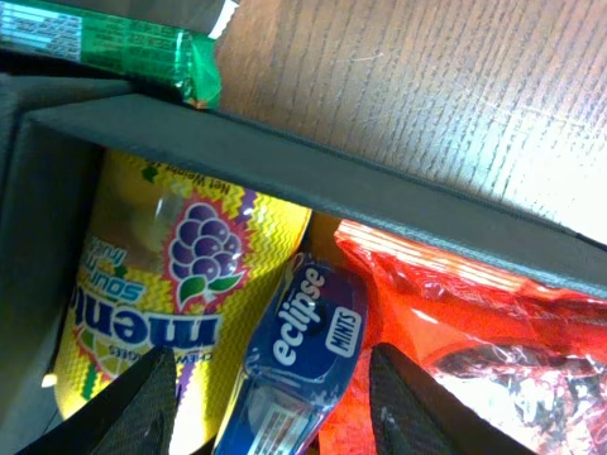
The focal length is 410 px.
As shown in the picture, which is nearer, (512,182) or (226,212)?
(226,212)

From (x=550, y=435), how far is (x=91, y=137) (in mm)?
140

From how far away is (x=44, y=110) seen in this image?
0.206 ft

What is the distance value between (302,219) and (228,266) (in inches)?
0.92

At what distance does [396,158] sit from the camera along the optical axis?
0.15 m

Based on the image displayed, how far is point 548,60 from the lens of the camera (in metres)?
0.15

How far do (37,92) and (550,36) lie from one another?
161 mm

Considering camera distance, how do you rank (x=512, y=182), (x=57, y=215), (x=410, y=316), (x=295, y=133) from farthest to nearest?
1. (x=512, y=182)
2. (x=295, y=133)
3. (x=410, y=316)
4. (x=57, y=215)

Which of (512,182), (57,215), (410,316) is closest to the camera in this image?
(57,215)

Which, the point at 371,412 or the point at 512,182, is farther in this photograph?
the point at 512,182

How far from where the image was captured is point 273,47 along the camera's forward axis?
13.4cm

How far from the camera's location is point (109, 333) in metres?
0.10

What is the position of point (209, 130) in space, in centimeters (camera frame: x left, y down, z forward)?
(2.3, -2.4, 9.9)

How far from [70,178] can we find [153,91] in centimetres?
4.3

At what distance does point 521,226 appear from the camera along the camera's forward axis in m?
0.14

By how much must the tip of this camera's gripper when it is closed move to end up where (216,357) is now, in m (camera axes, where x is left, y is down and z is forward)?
(0.014, -0.001, 0.009)

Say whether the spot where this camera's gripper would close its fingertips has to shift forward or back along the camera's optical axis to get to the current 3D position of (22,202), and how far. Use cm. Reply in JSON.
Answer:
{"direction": "back", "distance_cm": 2.7}

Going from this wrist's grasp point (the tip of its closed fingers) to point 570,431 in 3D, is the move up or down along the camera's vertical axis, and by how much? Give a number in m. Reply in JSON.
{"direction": "down", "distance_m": 0.024}

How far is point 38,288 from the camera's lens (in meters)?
0.09

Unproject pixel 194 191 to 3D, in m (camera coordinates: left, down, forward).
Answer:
(0.024, -0.008, 0.089)

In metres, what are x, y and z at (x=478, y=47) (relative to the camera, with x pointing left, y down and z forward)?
(-0.060, -0.062, 0.145)

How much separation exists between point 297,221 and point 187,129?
3.5cm

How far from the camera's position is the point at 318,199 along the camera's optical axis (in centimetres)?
7.2

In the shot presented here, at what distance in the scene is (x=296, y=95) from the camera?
140 mm

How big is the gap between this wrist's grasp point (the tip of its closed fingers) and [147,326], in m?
0.03
